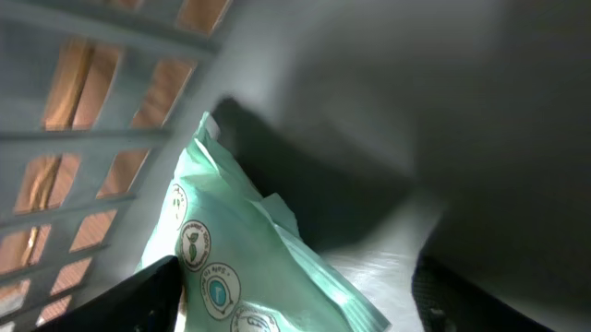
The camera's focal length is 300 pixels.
what sideways move puts the gripper in line with the teal packet seen at x=263, y=287? (in millimeters) Return JSON. Count right as positive.
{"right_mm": -8}
Say the depth of the teal packet seen at x=263, y=287. (in millimeters) Return JSON.
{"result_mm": 79}
